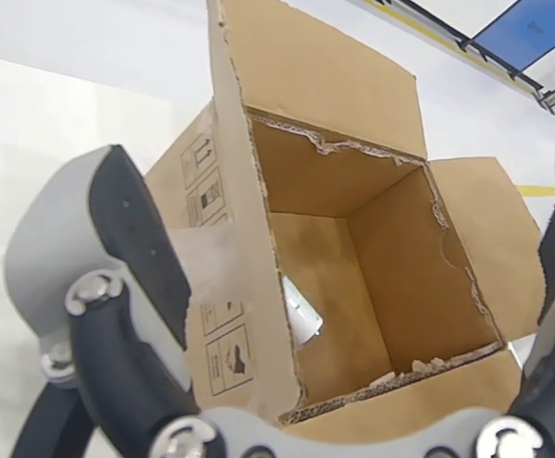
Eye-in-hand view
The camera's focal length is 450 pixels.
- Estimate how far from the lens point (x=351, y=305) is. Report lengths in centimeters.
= 56.0
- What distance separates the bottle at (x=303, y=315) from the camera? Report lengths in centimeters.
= 45.8
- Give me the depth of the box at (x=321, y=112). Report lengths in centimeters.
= 41.5
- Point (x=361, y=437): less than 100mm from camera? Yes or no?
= No.
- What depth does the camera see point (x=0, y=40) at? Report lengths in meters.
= 1.134
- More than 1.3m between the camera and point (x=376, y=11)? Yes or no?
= Yes.
